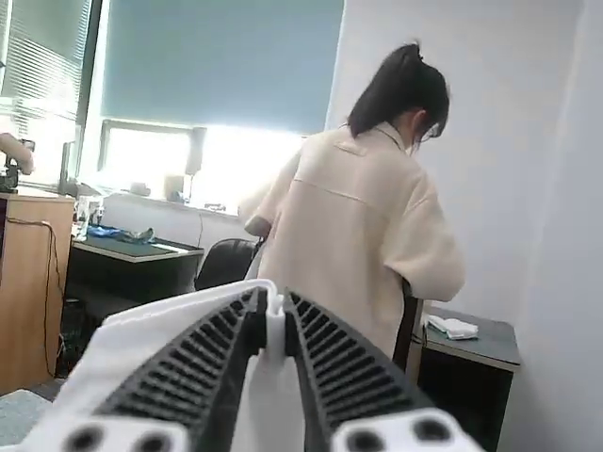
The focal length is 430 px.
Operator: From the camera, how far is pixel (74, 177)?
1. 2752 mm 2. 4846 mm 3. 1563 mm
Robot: 1.
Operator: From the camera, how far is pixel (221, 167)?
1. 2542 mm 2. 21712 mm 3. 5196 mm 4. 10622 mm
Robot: 1.
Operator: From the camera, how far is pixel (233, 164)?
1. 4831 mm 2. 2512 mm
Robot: 2.
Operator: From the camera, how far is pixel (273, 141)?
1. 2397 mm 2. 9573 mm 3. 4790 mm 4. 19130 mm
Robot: 1.
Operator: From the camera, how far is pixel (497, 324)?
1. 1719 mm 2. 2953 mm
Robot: 1.
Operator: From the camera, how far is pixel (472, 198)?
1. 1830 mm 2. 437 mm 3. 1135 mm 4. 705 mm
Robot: 1.
